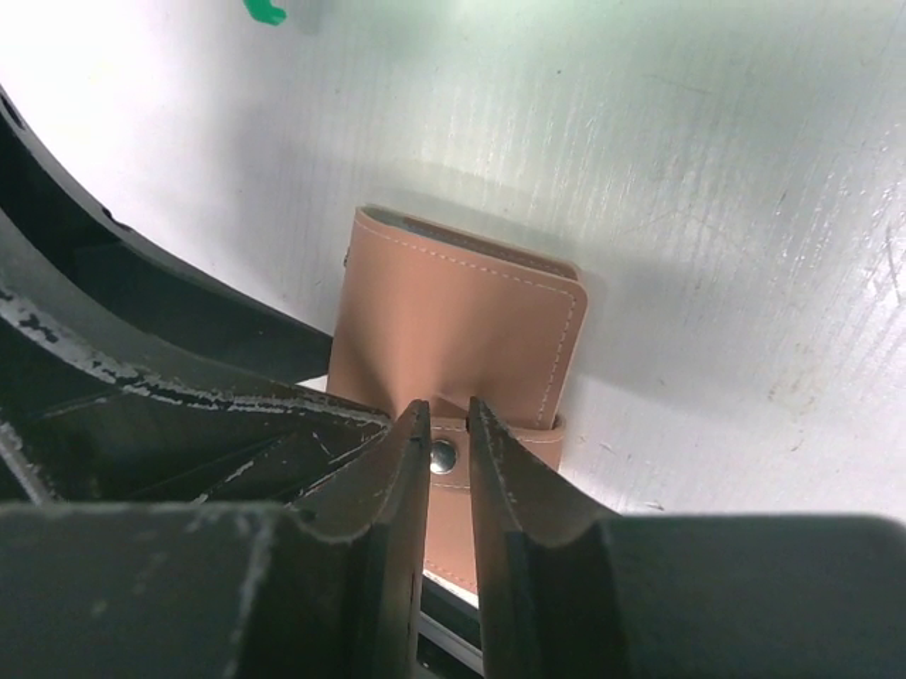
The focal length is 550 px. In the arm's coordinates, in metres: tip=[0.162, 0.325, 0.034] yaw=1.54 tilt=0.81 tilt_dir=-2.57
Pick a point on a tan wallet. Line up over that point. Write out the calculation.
Tan wallet: at (455, 317)
Spot straight below the gripper: (453, 409)
Offset right in the image ≈ 0.001 m
Offset up in the image ≈ 0.026 m
Image right, in the arm's axes = (cos(yaw), sin(yaw)) = (cos(1.54), sin(1.54)) = (0.031, 1.000)
Image up, in the arm's axes = (-sin(yaw), cos(yaw)) = (-1.000, 0.031)
Move = offset right * image right + offset up * image up = 0.001 * (0.031, 1.000) + 0.026 * (-1.000, 0.031) = (-0.026, 0.002) m
Target = tip + move = (0.162, 0.325) + (-0.026, 0.002) = (0.136, 0.327) m
Distance to move = sqrt((-0.026)^2 + 0.002^2) = 0.026 m
Lined up before the move (within 0.02 m)? 0.026 >= 0.02, so no
